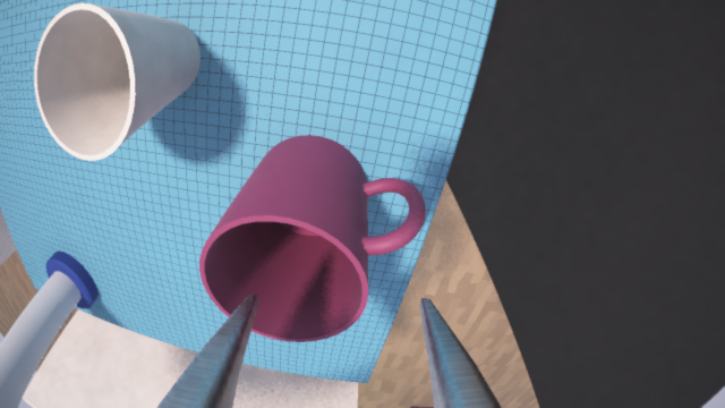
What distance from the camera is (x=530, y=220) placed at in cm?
56.2

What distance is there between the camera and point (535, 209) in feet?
1.81

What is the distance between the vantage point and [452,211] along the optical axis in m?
1.27

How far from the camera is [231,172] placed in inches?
9.84

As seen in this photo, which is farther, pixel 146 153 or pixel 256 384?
pixel 256 384

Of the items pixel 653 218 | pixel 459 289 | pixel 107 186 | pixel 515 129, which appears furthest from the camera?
pixel 459 289

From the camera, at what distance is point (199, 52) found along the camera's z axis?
201 millimetres

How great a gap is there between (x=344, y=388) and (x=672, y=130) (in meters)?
0.63

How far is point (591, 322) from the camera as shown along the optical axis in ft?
1.15

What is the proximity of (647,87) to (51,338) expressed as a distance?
2.644 ft

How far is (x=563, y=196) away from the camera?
0.47 m

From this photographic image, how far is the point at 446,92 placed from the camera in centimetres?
21.8

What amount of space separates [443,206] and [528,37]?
2.466ft

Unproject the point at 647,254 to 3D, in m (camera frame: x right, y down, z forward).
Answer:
(0.335, 0.059, 0.282)

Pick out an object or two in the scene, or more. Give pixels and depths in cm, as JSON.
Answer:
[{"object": "mug", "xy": [298, 258], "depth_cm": 24.6}, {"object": "cup", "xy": [100, 77], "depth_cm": 16.5}]

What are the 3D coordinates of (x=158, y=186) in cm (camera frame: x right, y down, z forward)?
(-18.4, -1.6, 25.6)

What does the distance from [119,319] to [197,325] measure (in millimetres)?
146
